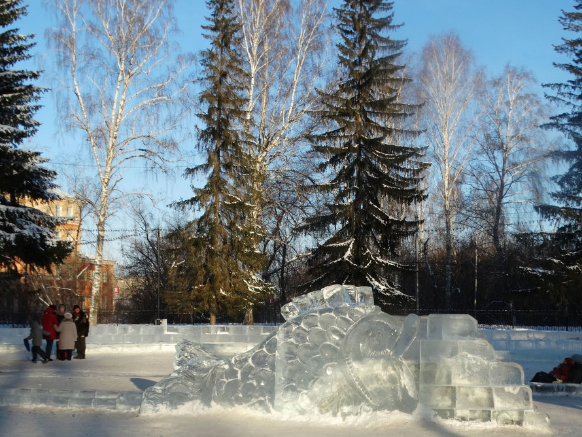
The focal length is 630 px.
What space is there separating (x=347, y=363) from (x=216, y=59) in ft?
70.1

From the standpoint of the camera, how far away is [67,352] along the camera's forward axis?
18.3 metres

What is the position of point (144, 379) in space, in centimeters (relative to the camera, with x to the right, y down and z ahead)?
(-324, 356, 1383)

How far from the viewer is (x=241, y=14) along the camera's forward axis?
1185 inches

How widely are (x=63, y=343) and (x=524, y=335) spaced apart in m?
15.2

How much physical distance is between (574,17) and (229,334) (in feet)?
67.9

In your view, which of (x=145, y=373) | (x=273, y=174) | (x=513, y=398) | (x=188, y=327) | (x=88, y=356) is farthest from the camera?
(x=273, y=174)

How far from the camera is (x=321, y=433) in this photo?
26.0 feet

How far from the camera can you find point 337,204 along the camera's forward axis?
82.9 feet

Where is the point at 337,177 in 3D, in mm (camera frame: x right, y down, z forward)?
(1924, -1680, 25919)

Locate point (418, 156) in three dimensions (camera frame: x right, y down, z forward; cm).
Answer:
(545, -263, 2684)

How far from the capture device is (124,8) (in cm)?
2715

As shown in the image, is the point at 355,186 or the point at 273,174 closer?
the point at 355,186

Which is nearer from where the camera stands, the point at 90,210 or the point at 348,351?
the point at 348,351

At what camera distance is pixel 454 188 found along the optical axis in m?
36.8

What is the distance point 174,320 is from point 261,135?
1006 centimetres

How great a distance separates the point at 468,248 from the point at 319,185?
18.9m

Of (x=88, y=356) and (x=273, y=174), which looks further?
(x=273, y=174)

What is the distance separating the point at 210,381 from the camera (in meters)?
9.50

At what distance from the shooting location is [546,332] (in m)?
22.6

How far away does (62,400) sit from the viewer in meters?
10.0

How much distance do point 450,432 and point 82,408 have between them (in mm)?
5614

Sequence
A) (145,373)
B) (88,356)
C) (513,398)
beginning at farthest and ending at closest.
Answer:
(88,356) → (145,373) → (513,398)
